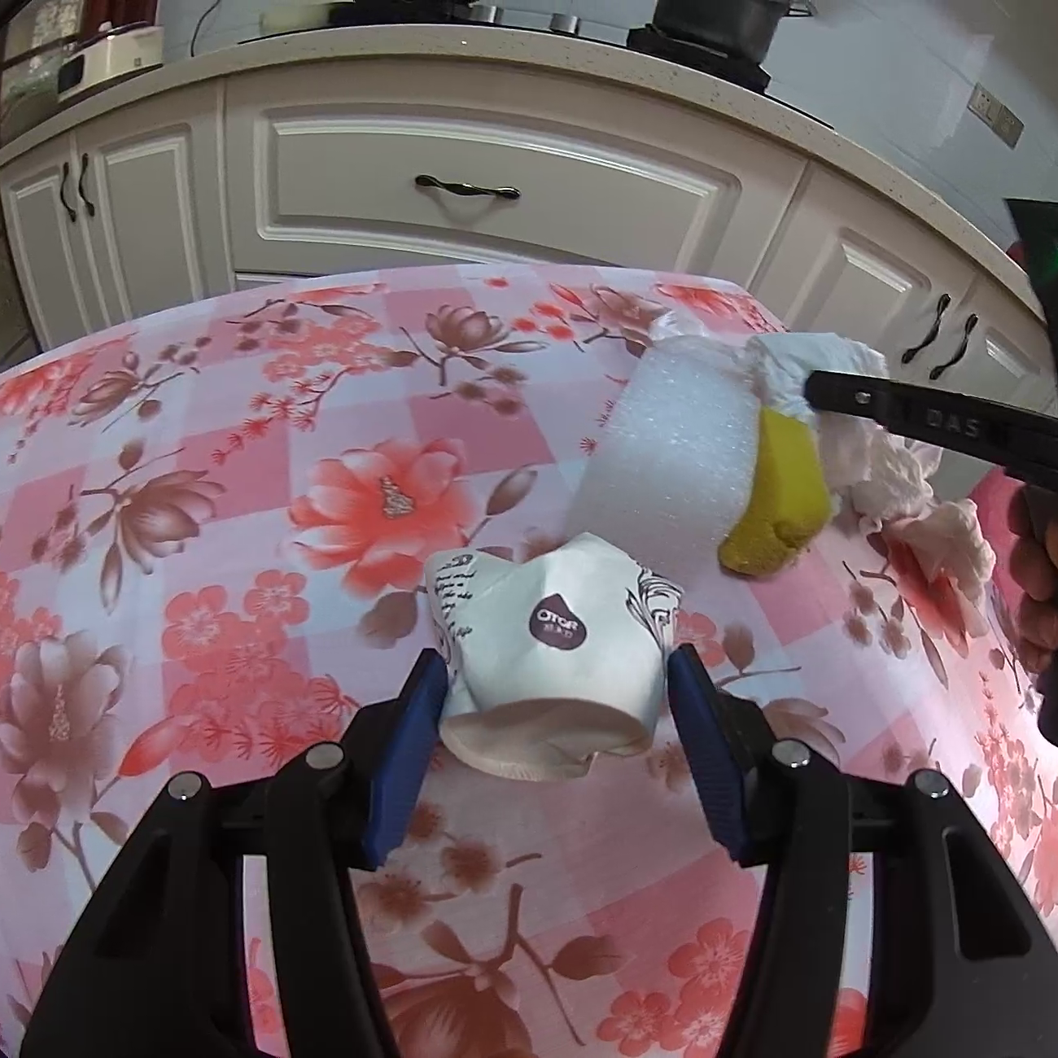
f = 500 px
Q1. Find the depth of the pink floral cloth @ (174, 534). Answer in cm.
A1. 15.7

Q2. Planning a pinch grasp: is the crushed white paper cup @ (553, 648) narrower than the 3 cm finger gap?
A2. nope

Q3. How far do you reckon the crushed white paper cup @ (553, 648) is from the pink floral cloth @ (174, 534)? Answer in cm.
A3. 16.3

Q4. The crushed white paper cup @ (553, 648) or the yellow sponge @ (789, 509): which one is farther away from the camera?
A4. yellow sponge

